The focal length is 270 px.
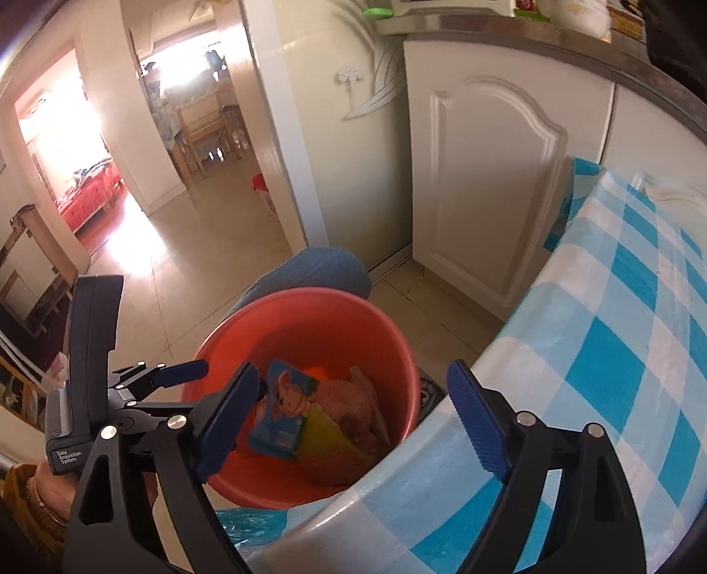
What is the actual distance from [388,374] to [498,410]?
0.726ft

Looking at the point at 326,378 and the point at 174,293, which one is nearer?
the point at 326,378

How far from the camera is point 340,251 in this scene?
377 millimetres

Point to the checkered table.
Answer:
(619,375)

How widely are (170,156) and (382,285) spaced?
216.5 cm

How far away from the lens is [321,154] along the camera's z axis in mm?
536

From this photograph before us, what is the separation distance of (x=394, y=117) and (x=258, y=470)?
2.426ft

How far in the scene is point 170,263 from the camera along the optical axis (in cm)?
124.4

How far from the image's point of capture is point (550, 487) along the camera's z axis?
0.248 ft

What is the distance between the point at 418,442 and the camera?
0.107 meters

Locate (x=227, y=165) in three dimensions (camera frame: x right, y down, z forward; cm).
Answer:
(-112.8, -112.3, 202.5)

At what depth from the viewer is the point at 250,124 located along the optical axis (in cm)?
51.7

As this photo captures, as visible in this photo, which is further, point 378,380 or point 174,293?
point 174,293

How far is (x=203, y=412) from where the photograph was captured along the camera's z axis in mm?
75

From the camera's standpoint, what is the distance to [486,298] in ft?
2.180

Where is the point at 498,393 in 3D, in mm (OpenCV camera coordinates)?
(51, 36, 83)

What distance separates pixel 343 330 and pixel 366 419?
0.118 meters

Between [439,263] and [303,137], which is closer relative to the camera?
[303,137]
